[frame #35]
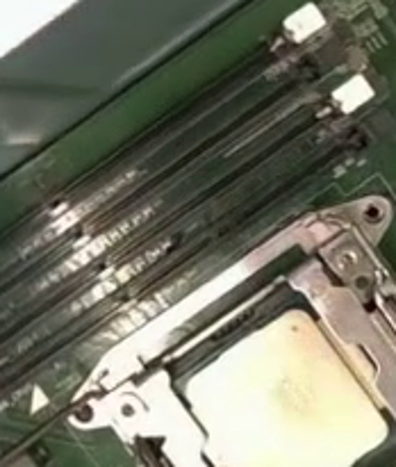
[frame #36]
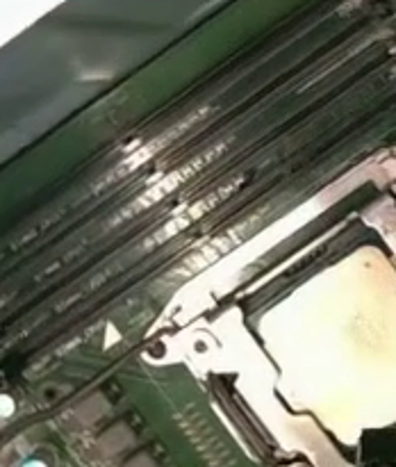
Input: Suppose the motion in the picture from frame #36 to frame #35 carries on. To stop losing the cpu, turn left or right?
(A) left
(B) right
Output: (A)
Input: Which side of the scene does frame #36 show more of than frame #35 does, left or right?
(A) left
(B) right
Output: (A)
